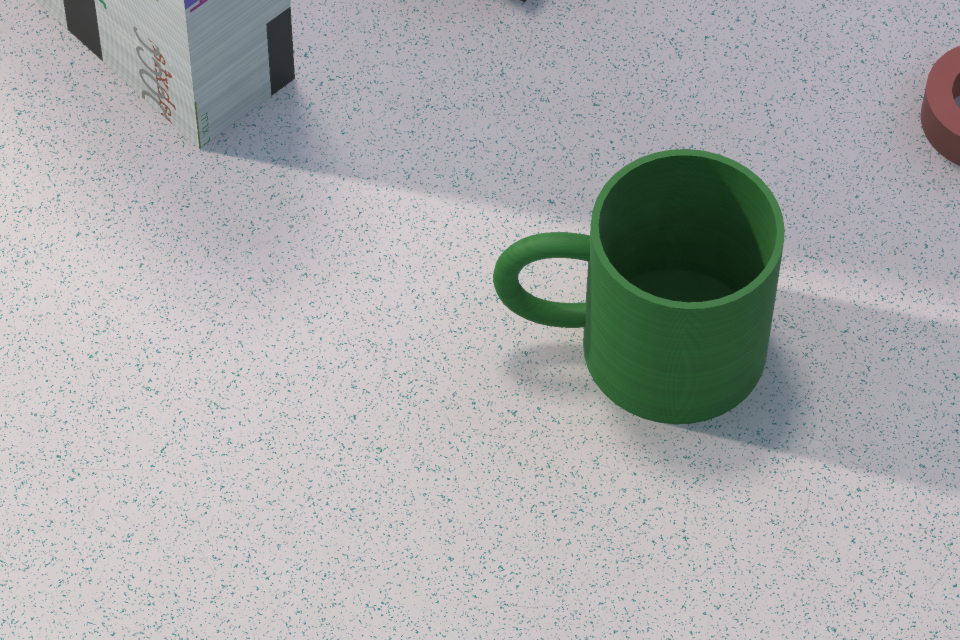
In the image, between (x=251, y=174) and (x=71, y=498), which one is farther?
(x=251, y=174)

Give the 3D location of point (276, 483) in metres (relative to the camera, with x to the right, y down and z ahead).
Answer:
(-0.079, 0.064, 1.311)

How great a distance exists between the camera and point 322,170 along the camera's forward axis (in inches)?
54.84

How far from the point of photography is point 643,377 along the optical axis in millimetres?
1304

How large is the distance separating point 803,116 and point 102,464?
1.085 feet

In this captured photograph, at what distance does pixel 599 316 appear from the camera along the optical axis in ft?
4.257

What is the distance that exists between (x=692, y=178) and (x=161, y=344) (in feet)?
0.732

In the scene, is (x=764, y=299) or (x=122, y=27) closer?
(x=764, y=299)

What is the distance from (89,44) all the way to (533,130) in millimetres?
192

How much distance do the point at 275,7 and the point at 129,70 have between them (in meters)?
0.076

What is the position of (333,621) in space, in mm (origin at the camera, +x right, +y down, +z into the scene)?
(-56, 115, 1279)

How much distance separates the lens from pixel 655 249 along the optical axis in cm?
134.9

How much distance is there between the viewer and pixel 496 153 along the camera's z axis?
139.8 centimetres

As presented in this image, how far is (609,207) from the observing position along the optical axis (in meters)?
1.297

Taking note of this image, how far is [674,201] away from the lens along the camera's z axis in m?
1.322

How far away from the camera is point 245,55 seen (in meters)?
1.375

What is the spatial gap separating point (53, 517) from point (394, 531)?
132 mm

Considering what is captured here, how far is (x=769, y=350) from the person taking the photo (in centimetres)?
134.7

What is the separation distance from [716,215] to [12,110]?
30.4cm

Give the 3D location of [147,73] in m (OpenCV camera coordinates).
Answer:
(-0.137, -0.102, 1.390)
